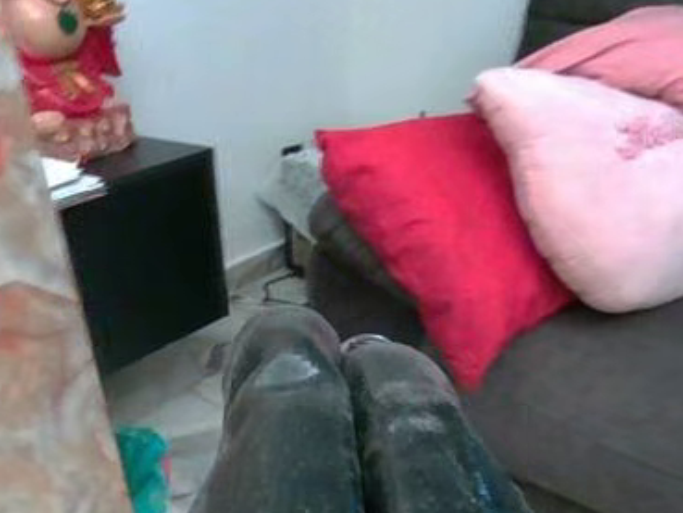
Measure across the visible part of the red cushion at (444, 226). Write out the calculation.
Actual span ≈ 18.5 cm
Endpoints: (385, 266), (510, 183)
Span in the image = √((510 − 385)² + (266 − 183)²) = 150 px
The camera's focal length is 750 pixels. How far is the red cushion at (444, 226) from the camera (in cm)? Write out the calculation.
Distance = focal length × actual span / span in the image = 750 × 18.5 / 150 = 92.5 cm
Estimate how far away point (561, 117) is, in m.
0.84
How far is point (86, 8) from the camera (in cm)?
117.3
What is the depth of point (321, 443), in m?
0.06
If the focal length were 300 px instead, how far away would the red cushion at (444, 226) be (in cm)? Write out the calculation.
Distance = focal length × actual span / span in the image = 300 × 18.5 / 150 = 37.0 cm
